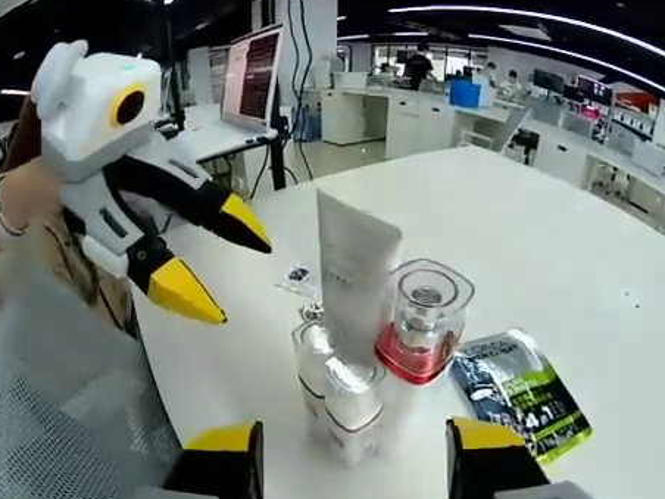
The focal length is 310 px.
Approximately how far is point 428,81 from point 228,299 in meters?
4.170

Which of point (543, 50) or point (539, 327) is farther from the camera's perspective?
point (543, 50)

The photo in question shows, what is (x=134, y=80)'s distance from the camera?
5.06 inches

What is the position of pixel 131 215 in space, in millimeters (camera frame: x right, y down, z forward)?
(-119, -23, 155)

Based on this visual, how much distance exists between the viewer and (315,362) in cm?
16.6

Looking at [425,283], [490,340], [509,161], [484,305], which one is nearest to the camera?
[425,283]

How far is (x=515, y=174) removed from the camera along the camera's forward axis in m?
0.814

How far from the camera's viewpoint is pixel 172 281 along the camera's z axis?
0.153 m

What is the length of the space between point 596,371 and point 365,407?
1.010 ft

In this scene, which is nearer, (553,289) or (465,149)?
(553,289)

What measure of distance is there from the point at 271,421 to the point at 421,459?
0.135 meters

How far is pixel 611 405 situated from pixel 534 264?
0.267 m

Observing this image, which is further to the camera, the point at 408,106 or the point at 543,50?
the point at 543,50

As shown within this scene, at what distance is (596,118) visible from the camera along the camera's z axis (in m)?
2.784

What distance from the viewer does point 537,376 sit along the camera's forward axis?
9.92 inches

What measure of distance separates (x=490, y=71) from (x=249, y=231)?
584.9cm

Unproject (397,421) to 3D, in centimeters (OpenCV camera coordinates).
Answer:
(4.1, 10.9, 17.3)

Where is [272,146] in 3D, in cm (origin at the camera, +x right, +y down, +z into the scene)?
(-16.0, -27.5, 78.4)

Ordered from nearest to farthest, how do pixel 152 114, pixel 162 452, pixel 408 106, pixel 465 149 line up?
pixel 152 114 < pixel 162 452 < pixel 465 149 < pixel 408 106

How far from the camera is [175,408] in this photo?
0.810 ft

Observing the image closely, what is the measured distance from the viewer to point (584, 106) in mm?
2909

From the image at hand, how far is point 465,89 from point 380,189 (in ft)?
8.074

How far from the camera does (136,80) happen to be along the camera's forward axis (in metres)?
0.129
